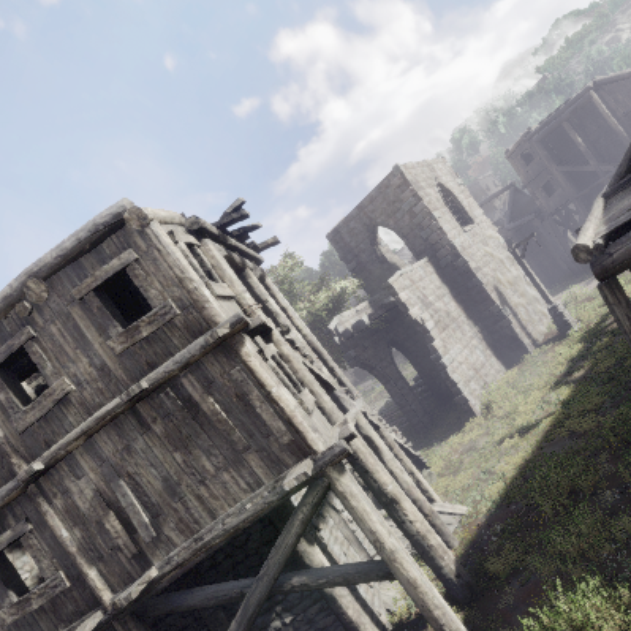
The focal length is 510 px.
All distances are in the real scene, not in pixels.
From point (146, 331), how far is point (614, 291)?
886 centimetres

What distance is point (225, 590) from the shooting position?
29.5 feet

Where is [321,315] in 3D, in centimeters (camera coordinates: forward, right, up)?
(2912, 52, -6)

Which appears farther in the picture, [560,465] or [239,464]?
[560,465]

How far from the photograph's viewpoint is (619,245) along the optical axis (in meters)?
9.08

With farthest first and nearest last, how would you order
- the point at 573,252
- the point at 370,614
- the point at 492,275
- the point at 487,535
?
the point at 492,275, the point at 487,535, the point at 370,614, the point at 573,252

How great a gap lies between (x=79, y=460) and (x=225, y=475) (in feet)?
8.69

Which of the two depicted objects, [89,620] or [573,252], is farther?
[573,252]

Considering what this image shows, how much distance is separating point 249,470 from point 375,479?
3.07 meters

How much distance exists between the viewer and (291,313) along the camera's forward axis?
1578cm

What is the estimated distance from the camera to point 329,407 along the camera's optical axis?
35.9ft

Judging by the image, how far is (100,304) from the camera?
948cm

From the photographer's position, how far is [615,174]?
35.0 feet

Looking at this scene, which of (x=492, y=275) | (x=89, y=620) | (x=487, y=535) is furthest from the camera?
(x=492, y=275)

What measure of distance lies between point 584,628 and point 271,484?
211 inches

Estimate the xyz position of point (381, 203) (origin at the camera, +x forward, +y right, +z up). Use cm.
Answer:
(2615, 356, 573)

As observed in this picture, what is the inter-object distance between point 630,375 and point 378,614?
33.7ft

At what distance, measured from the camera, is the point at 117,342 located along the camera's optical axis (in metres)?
9.35

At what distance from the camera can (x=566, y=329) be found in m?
23.8

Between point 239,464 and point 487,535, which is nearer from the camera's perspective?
point 239,464

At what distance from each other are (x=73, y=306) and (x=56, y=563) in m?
4.65

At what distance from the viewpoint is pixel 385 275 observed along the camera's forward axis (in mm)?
27381

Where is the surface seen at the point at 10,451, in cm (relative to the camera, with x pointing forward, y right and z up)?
(968, -546, -249)
